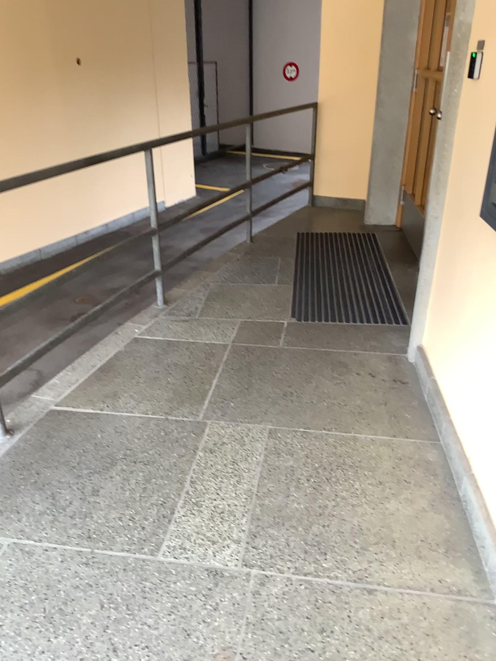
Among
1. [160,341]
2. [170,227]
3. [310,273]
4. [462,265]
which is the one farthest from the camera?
[310,273]

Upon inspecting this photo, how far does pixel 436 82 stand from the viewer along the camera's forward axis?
390 cm

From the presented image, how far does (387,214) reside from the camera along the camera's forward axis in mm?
4625

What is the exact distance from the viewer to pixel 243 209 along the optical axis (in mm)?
4270

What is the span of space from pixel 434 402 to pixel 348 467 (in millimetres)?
455

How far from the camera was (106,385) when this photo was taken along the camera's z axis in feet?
8.20

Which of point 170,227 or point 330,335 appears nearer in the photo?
point 330,335

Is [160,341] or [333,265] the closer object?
[160,341]

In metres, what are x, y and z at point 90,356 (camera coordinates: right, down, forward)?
(-0.78, 0.16, 2.71)

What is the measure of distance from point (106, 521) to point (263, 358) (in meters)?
1.18

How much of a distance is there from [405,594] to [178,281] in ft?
7.83

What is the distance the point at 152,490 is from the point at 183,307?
1.53 meters

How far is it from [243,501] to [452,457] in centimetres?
76

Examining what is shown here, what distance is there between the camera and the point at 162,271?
3.34 m

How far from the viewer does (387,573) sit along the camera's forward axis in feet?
5.13

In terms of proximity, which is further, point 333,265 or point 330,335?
point 333,265

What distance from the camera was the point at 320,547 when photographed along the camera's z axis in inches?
65.0

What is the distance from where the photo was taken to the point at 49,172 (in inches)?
86.1

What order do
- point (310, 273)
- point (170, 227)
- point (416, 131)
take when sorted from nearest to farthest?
point (170, 227)
point (310, 273)
point (416, 131)

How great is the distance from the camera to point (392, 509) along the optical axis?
178 cm

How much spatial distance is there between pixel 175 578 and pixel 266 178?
143 inches

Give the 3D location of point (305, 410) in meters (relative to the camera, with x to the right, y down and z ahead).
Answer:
(0.24, 0.37, 2.30)

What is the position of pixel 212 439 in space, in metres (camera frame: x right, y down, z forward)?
(-0.14, 0.45, 2.14)
